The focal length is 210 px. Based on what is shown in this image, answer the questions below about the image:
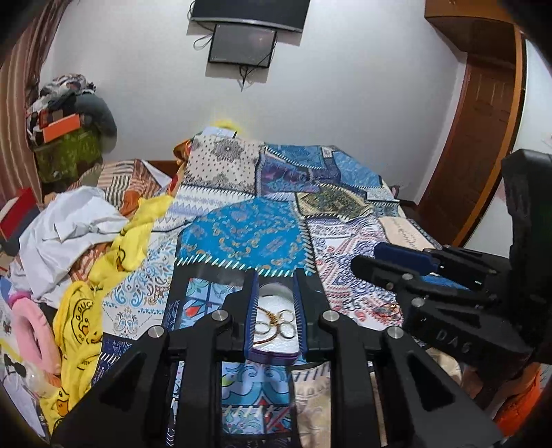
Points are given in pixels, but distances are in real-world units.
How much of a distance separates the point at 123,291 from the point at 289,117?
146.1 cm

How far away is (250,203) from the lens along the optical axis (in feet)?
1.52

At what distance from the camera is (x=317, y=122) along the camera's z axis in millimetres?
1429

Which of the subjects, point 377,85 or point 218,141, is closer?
point 218,141

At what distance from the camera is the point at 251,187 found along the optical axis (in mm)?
610

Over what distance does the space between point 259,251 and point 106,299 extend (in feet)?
0.85

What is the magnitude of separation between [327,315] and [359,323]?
18.4 centimetres

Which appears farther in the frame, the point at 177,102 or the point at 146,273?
the point at 177,102

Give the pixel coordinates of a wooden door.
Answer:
(483,137)

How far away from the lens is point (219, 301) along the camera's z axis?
255 millimetres

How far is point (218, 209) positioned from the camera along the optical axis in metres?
0.39

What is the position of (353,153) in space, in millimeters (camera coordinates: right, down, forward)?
(638, -577, 1633)

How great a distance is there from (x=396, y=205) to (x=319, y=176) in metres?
0.31

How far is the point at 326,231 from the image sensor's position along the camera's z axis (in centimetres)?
40.8

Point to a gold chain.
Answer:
(268, 315)

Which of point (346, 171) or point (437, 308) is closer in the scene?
point (437, 308)

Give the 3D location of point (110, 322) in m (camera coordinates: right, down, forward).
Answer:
(-0.245, 0.147, 0.213)

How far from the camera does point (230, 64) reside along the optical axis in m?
1.07

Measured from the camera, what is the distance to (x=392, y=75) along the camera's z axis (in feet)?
3.98

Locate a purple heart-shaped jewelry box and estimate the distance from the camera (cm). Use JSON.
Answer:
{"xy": [274, 355], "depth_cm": 18.2}
